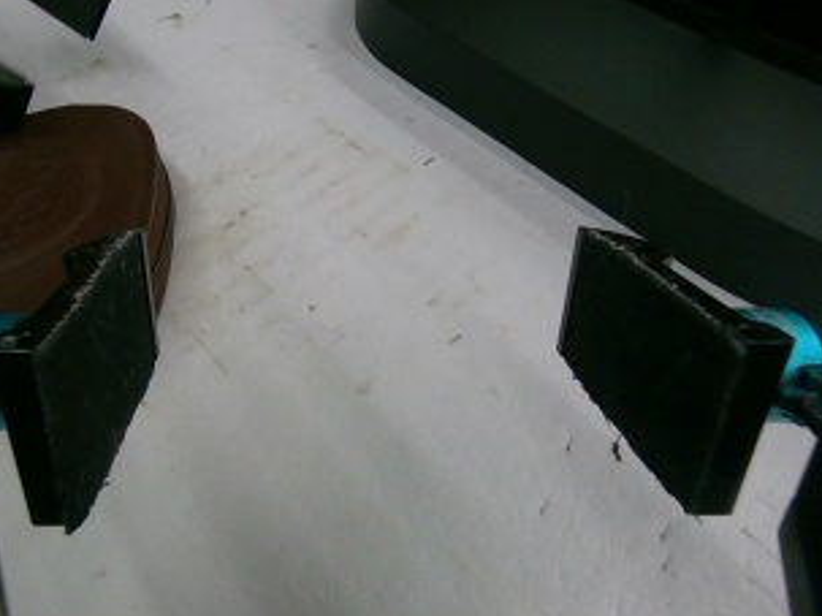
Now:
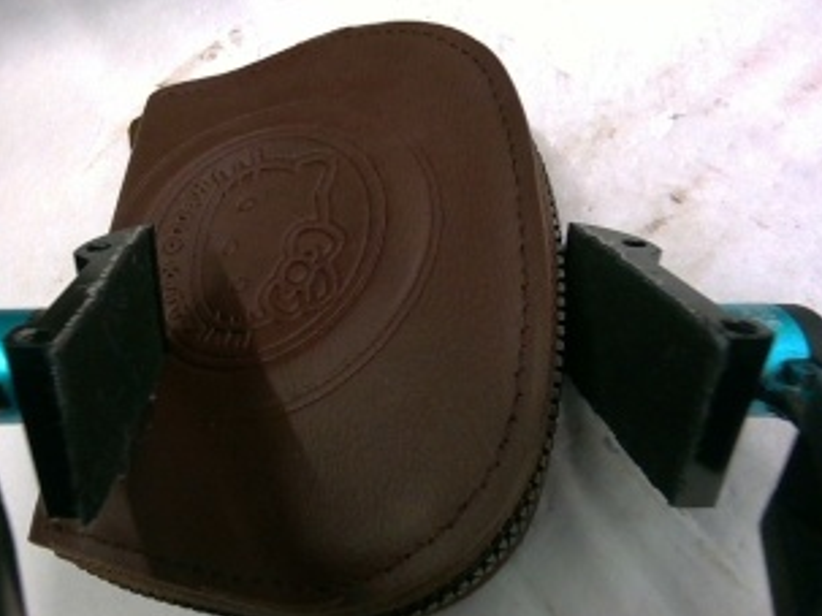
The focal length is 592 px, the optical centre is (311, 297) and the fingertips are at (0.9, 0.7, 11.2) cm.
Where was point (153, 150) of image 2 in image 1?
out of view
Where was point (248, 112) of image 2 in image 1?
[4, 141]
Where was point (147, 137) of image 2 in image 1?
out of view
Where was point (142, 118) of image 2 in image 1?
out of view
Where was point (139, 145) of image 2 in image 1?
out of view
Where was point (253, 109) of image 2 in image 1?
[8, 140]
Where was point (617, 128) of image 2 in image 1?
[224, 179]
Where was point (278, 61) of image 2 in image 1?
[28, 113]
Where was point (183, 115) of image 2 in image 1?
out of view
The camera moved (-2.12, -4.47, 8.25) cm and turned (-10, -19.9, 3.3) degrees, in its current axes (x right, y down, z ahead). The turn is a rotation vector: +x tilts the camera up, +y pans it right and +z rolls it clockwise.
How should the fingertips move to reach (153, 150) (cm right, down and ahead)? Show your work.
In image 1: out of view, so can't triangulate
Depth by eye ~ 11.7 cm
Right of the camera = (x - centre x) * depth / focal length = (153 - 311) * 11.7 / 592 = -3.1 cm
Down from the camera = (y - centre y) * depth / focal length = (150 - 297) * 11.7 / 592 = -2.9 cm
From the fingertips = (right, down, depth) - fingertips = (-3.1, -2.9, 11.7) - (0.9, 0.7, 11.2) = (-4.0, -3.6, 0.5) cm
If I closed now, would that point be between the fingertips? no
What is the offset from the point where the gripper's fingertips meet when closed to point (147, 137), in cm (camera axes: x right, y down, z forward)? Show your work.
In image 1: out of view, so can't triangulate
Depth by eye ~ 12.0 cm
Right of the camera = (x - centre x) * depth / focal length = (147 - 311) * 12.0 / 592 = -3.3 cm
Down from the camera = (y - centre y) * depth / focal length = (137 - 297) * 12.0 / 592 = -3.2 cm
From the fingertips = (right, down, depth) - fingertips = (-3.3, -3.2, 12.0) - (0.9, 0.7, 11.2) = (-4.2, -3.9, 0.8) cm
If I closed now, would that point be between the fingertips? no
